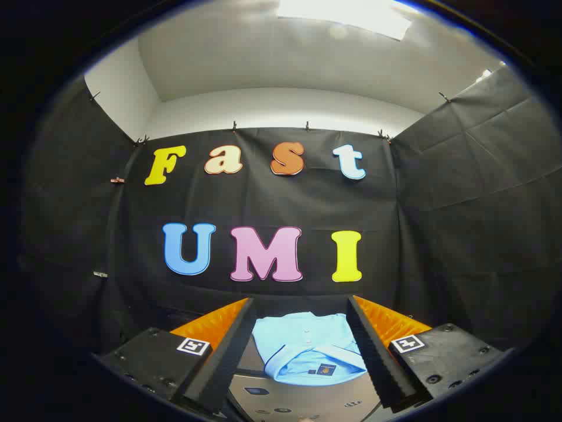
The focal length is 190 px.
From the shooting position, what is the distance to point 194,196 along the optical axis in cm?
102.2

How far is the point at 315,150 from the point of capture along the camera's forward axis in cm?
111.9

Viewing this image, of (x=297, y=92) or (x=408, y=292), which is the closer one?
(x=408, y=292)

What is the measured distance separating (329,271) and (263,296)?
1.140 feet

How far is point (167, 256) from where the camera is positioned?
89.3 cm

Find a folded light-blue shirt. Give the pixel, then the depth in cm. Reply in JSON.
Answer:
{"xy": [307, 349], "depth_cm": 27.7}

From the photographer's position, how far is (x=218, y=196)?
3.341ft

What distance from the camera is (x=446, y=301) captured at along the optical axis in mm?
471

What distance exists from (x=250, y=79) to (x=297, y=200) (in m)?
2.324

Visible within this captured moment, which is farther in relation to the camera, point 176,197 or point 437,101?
point 437,101

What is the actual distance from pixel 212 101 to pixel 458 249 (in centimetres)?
295.8

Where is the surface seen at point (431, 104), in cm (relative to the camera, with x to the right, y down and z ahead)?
(230.3, -204.8, 186.6)

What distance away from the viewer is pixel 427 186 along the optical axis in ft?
2.400

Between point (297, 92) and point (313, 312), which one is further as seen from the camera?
point (297, 92)

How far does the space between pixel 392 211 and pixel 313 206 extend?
0.449 metres

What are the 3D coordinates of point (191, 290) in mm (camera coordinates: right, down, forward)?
(-475, 454, 830)

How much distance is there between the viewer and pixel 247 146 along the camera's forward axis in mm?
1146

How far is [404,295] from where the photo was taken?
0.729 metres
